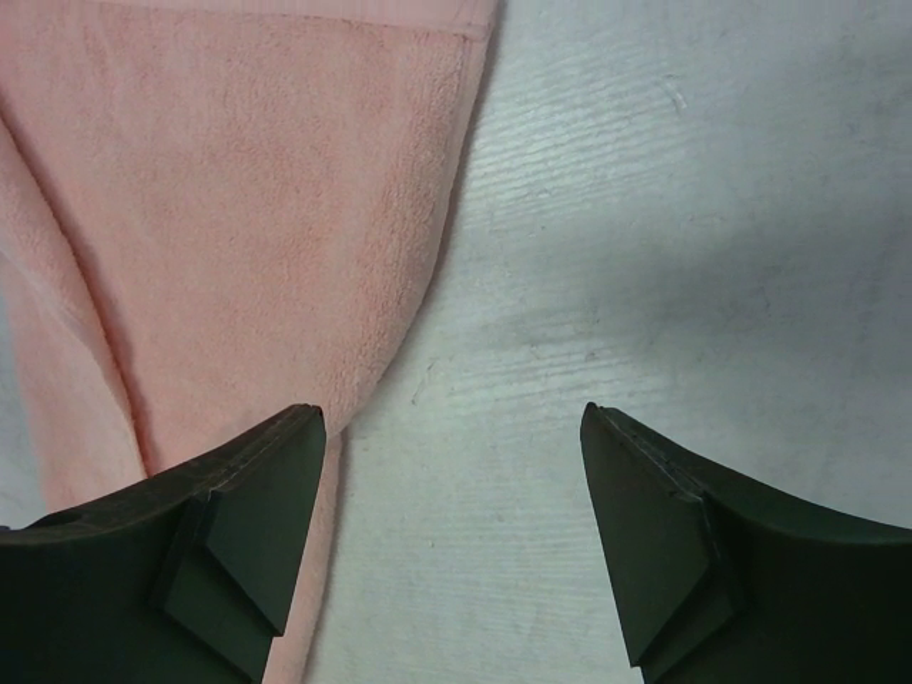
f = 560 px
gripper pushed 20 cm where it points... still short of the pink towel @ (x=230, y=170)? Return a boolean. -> false
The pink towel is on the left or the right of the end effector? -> left
